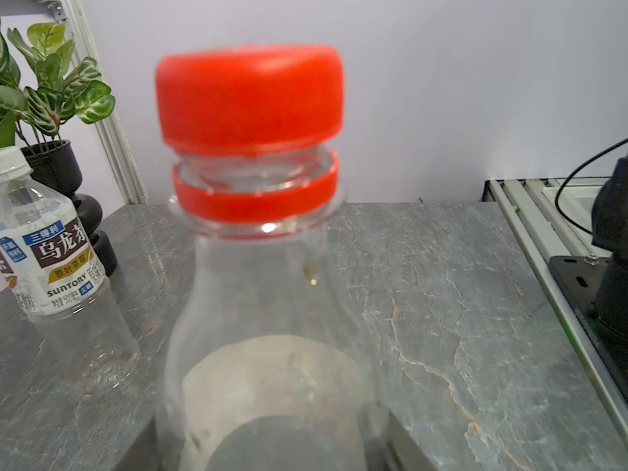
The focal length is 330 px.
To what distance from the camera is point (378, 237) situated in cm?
47.8

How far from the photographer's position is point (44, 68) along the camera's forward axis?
0.315 m

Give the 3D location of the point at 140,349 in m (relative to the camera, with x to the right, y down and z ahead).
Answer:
(-0.185, 0.113, 0.334)

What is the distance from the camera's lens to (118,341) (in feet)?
0.945

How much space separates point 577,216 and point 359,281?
11.84 inches

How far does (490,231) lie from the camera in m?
0.468

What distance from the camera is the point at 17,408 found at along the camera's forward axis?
0.280m

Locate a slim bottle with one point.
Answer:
(269,299)

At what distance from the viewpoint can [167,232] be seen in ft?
1.803

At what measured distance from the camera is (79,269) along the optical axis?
237mm

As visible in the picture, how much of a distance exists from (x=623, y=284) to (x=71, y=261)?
1.383ft

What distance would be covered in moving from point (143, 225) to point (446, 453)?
0.553 metres

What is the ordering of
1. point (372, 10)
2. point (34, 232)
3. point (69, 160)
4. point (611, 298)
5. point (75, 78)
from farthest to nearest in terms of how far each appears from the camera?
point (372, 10) > point (69, 160) > point (75, 78) > point (611, 298) > point (34, 232)

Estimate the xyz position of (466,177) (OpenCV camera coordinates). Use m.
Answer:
(0.250, -0.092, 0.606)

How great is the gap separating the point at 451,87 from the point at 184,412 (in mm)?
582

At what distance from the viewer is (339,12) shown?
0.511 meters

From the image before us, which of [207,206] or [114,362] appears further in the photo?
[114,362]

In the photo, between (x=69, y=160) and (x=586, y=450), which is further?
(x=69, y=160)
